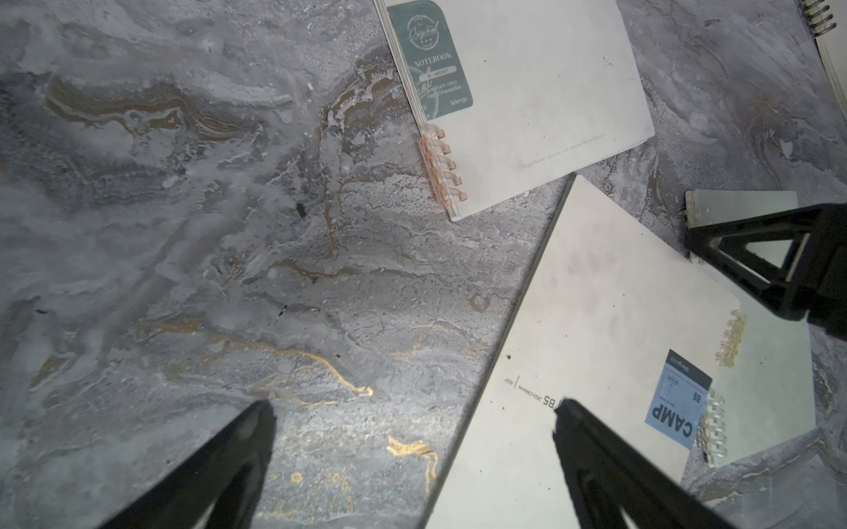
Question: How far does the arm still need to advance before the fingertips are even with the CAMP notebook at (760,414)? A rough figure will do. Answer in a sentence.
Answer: Only counting the approach direction, the CAMP notebook at (760,414) is forward of the fingertip plane by 11 cm.

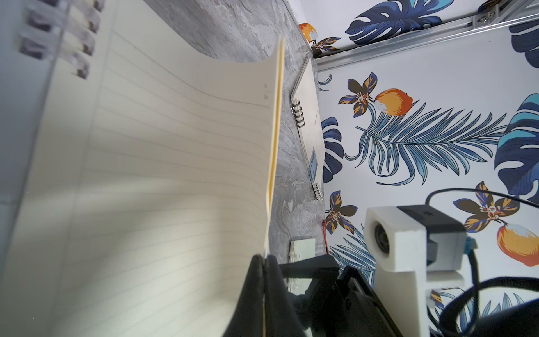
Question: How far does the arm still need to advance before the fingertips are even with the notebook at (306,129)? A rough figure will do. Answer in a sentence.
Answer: Only counting the approach direction, the notebook at (306,129) is forward of the fingertip plane by 30 cm.

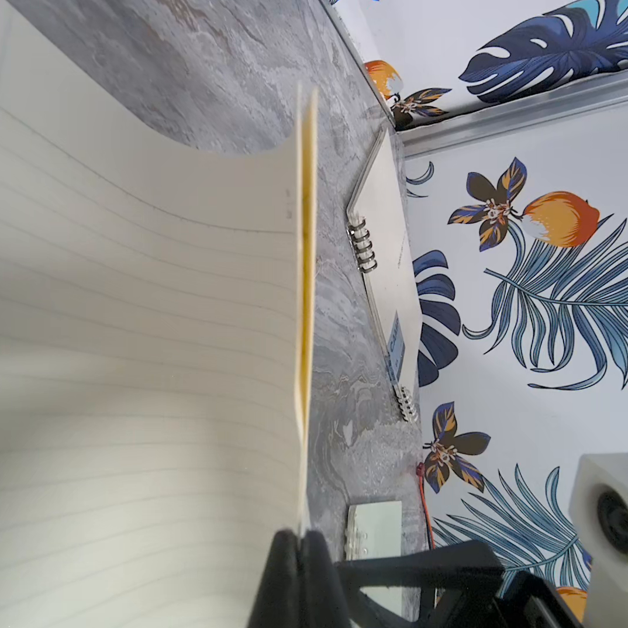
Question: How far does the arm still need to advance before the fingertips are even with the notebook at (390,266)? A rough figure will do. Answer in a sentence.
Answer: Only counting the approach direction, the notebook at (390,266) is forward of the fingertip plane by 35 cm.

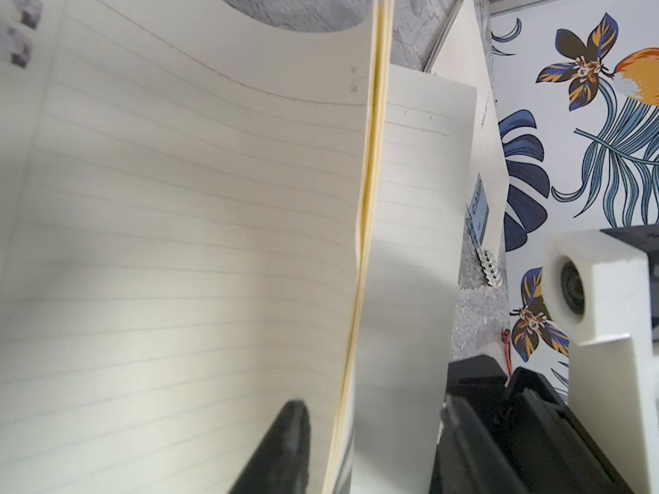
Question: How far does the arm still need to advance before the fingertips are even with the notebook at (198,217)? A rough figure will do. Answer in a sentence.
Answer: Only counting the approach direction, the notebook at (198,217) is forward of the fingertip plane by 6 cm.

